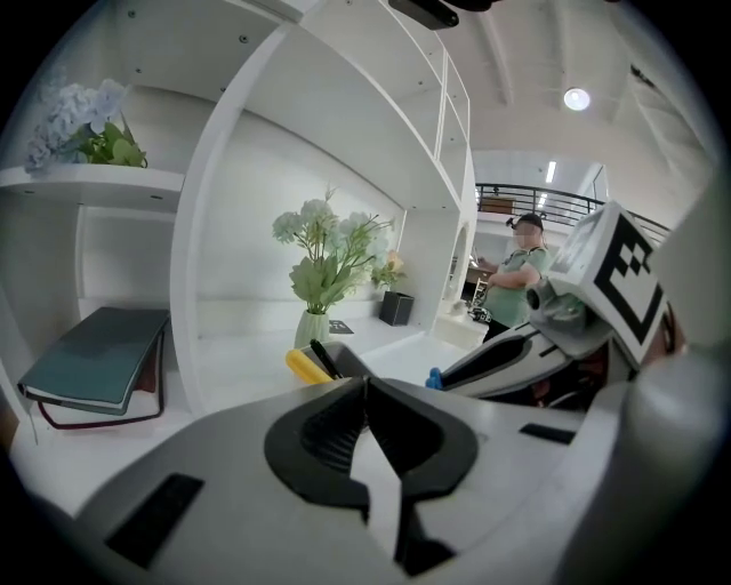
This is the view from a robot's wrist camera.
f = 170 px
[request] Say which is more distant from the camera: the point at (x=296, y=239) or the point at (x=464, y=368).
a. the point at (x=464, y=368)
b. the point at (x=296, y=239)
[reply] b. the point at (x=296, y=239)
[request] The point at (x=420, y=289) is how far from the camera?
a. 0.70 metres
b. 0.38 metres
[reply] a. 0.70 metres
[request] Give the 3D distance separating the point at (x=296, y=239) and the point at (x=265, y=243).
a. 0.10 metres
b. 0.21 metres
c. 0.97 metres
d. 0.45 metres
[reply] b. 0.21 metres
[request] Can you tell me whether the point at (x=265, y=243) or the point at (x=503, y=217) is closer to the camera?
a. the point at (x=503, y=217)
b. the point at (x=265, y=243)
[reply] b. the point at (x=265, y=243)
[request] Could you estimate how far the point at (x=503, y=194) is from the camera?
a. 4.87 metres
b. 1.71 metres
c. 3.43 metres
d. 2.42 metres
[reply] c. 3.43 metres
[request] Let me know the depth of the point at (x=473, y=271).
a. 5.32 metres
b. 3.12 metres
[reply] a. 5.32 metres
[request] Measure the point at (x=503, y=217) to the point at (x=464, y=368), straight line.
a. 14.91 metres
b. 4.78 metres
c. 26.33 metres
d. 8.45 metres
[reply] b. 4.78 metres
